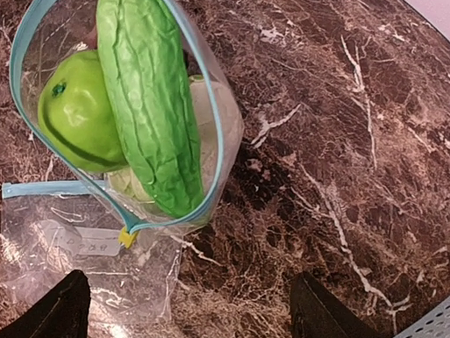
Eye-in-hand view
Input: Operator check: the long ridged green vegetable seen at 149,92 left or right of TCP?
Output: Hmm, left.
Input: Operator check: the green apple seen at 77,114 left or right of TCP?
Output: Hmm, left.
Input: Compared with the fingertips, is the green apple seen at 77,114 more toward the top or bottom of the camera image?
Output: The green apple seen at 77,114 is nearer the top of the camera image than the fingertips.
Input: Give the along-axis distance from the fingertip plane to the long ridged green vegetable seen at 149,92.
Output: 6.3 centimetres or so.
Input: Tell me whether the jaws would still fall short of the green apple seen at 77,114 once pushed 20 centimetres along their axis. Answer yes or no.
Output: No
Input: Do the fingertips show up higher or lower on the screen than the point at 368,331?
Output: The fingertips are higher in the picture.
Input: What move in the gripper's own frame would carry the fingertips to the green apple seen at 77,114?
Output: You'd move 6.1 centimetres to the left, 3.2 centimetres up and 8.2 centimetres forward.
